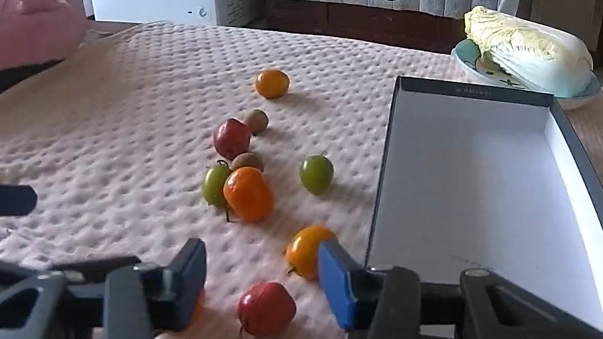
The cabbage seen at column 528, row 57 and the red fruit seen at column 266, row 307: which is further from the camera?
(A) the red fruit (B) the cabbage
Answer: B
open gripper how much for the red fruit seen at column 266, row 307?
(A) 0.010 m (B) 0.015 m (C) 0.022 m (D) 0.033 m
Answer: D
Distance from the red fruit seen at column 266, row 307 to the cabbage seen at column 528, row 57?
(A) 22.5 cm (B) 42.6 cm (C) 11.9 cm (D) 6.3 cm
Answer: B
